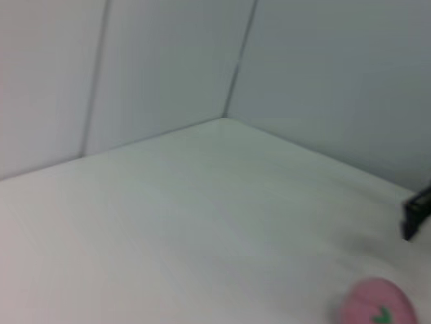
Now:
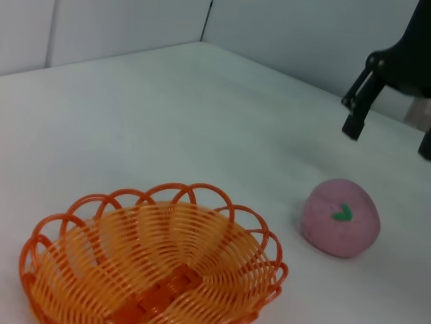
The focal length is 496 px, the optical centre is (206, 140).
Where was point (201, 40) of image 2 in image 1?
[224, 116]
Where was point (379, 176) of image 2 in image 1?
[412, 261]
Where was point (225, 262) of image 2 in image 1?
out of view
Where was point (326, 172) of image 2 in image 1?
[359, 259]
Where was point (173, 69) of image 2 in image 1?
[200, 148]
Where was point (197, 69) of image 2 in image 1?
[224, 146]
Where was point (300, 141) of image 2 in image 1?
[330, 224]
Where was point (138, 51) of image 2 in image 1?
[166, 131]
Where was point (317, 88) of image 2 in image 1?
[341, 162]
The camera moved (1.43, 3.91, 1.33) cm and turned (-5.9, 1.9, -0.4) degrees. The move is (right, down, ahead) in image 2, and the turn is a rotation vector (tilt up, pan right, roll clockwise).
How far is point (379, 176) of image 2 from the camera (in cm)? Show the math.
Same point in image 1: (412, 261)
Lens distortion: small
Without the rotation = (412, 261) rotated by (5.9, -1.9, 0.4) degrees = (389, 208)
Disparity in y = 208 - 176 = 32 px
Pixels from centre = 208 - 140 = 68 px
Depth = (focal length * move down - pixels from centre * move ahead) / disparity = (496 * 3.91 - 68 * 1.33) / 32 = (1939.36 - 90.44) / 32 = 1848.92 / 32 = 57.8 cm
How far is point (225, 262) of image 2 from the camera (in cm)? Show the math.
Same point in image 1: out of view, so can't triangulate
Estimated depth: about 33.6 cm
